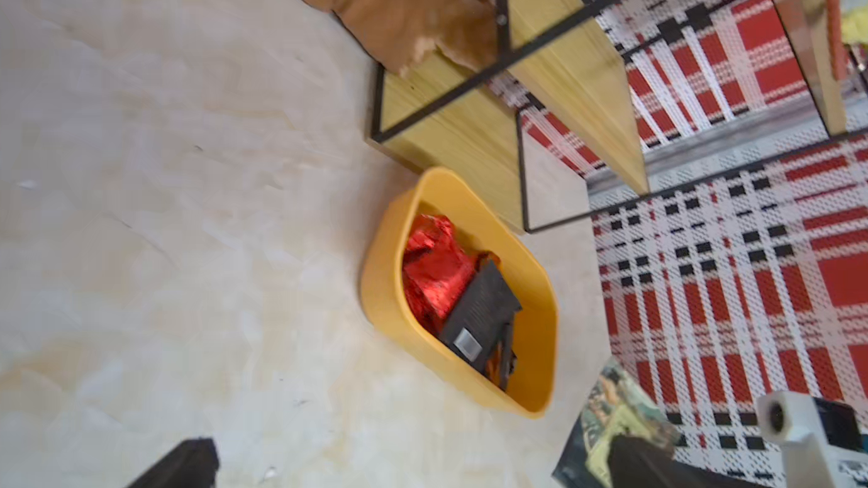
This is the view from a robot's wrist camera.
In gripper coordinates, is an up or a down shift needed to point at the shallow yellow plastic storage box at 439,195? down
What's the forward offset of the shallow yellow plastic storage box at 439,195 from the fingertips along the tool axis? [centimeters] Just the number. 34
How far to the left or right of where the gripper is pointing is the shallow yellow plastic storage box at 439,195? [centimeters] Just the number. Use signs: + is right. 3
